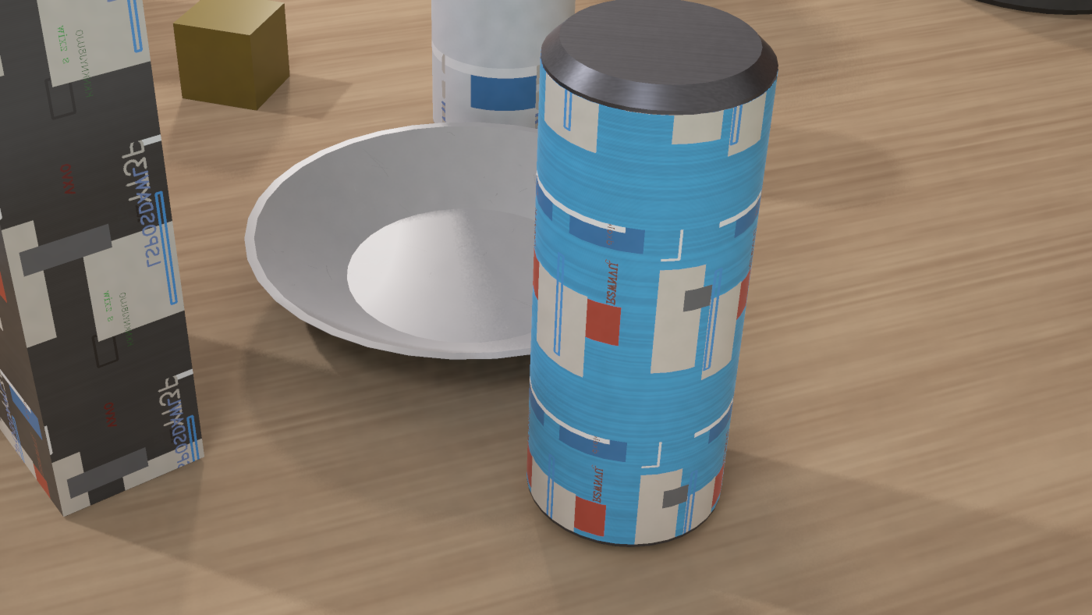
measured distance the cube at column 232, row 51 to the can at column 642, row 262	288 millimeters.
measured distance the surface at column 891, row 132 to the plate at column 407, row 239	206 millimeters.
measured distance the surface at column 824, row 599 to the surface at column 523, row 247	173 millimeters.
